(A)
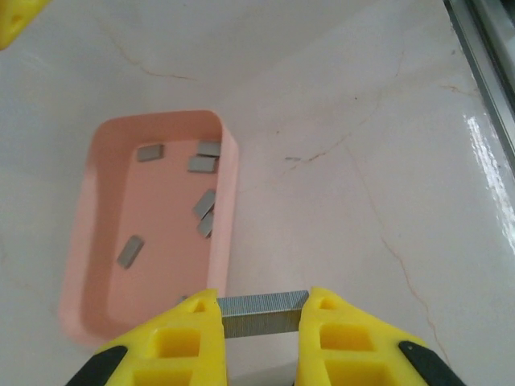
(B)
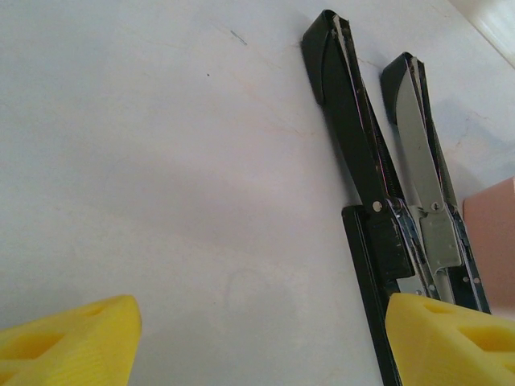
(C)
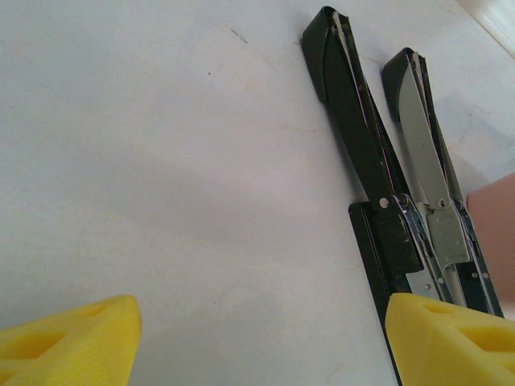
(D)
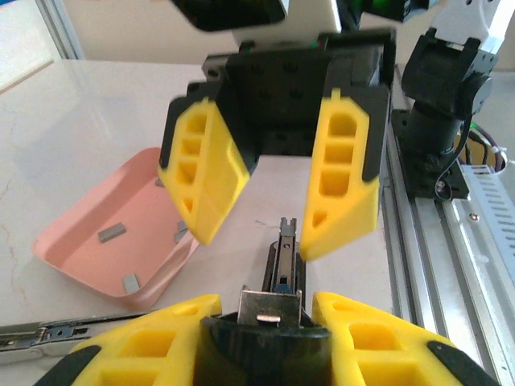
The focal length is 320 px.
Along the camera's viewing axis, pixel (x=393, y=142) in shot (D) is 45.8 cm out.
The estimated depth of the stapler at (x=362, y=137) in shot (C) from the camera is 19.2 cm.
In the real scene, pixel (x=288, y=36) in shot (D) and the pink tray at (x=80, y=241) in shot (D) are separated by 30.2 cm, point to point.
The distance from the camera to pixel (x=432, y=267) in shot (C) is 16.8 cm.
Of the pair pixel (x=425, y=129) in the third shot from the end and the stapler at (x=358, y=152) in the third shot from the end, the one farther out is pixel (x=425, y=129) in the third shot from the end.
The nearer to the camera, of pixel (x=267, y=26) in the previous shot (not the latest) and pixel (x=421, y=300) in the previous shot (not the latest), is pixel (x=421, y=300) in the previous shot (not the latest).
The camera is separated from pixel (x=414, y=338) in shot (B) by 7.8 cm.
